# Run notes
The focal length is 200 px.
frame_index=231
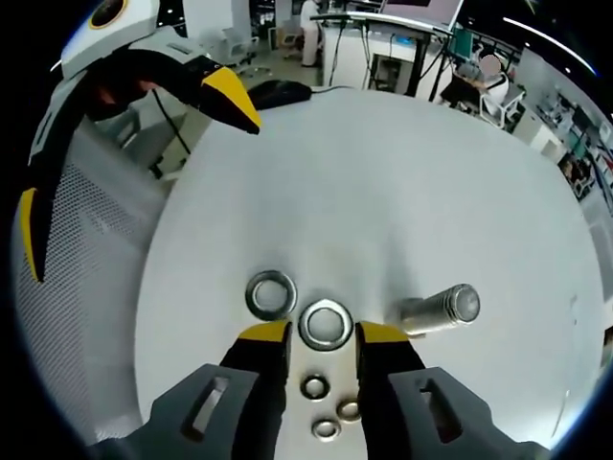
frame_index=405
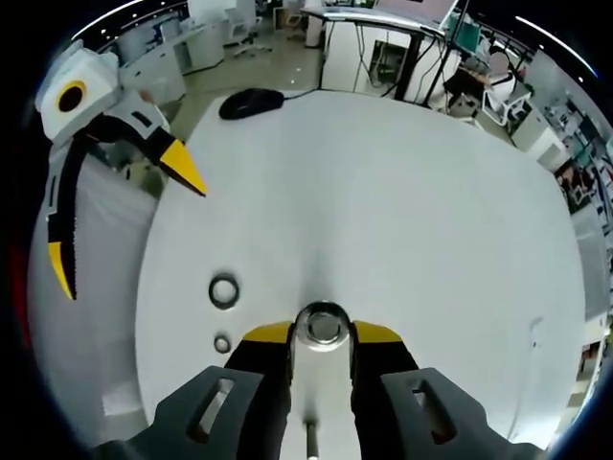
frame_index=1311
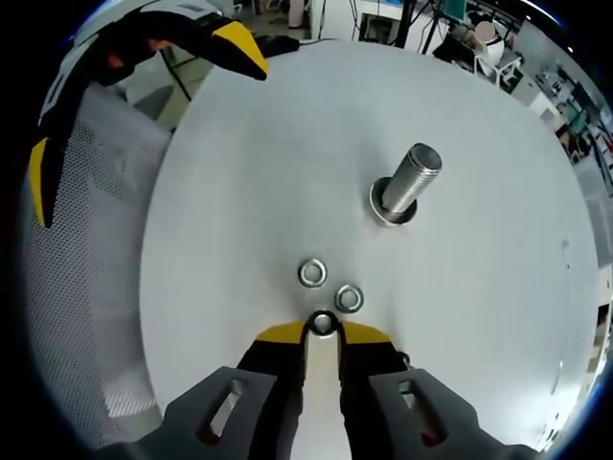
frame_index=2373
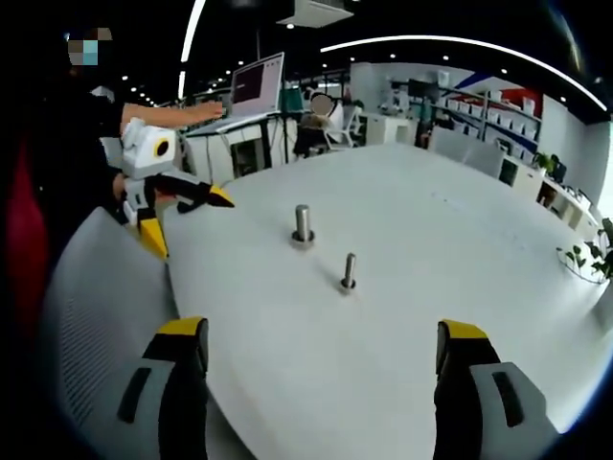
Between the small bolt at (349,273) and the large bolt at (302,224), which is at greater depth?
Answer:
large bolt
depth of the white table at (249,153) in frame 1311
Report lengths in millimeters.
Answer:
164
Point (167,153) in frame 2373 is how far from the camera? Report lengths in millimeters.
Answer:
201
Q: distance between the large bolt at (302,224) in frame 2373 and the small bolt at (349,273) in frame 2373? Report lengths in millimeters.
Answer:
105
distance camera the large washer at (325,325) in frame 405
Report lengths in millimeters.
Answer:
117
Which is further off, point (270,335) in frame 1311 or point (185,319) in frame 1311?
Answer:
point (185,319) in frame 1311
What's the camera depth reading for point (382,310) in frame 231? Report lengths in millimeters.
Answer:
127
